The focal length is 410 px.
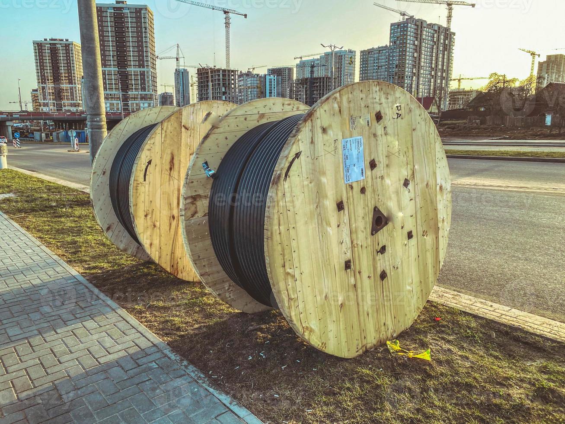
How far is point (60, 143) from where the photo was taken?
49.8 metres

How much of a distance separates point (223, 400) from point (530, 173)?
15.1m

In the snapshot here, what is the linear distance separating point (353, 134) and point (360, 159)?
203 millimetres

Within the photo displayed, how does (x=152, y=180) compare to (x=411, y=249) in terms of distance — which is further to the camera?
(x=152, y=180)

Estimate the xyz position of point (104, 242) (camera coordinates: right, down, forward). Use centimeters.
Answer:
(-305, 52, 711)

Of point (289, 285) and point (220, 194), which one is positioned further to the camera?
point (220, 194)

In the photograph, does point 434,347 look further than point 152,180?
No

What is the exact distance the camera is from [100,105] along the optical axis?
8.33 m

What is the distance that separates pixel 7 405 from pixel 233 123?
2868 millimetres

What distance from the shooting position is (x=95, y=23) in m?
7.88

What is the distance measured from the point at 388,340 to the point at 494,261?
3.26 metres

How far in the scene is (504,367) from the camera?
330cm

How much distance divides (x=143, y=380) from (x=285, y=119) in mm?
2553

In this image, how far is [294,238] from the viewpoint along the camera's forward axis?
2.81m

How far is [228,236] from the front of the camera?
3629mm

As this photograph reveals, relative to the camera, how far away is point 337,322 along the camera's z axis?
10.3 ft

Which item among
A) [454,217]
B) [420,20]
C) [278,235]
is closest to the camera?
[278,235]

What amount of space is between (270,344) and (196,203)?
144 centimetres

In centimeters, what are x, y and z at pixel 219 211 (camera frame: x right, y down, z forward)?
(-56, 0, 369)

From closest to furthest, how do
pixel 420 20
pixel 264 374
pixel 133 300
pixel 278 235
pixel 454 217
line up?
pixel 278 235 < pixel 264 374 < pixel 133 300 < pixel 454 217 < pixel 420 20

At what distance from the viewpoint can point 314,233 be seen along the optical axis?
2.93 metres

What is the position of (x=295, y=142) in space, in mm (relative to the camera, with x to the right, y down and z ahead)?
(83, -457, 2744)

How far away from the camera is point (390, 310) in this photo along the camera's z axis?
358 cm
